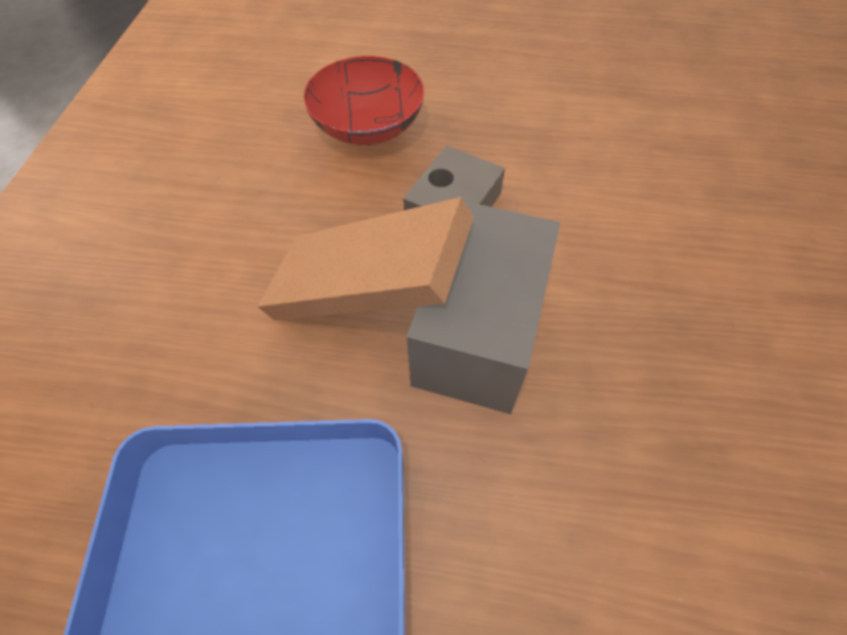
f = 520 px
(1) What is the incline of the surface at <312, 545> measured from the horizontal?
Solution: approx. 0 deg
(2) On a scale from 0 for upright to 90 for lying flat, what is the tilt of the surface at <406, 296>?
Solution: approx. 0 deg
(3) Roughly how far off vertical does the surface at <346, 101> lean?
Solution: approx. 52 deg
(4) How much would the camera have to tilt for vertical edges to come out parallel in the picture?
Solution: approx. 59 deg
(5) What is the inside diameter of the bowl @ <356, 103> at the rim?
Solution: approx. 11 cm
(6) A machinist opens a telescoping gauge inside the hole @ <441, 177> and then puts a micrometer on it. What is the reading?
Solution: approx. 2 cm
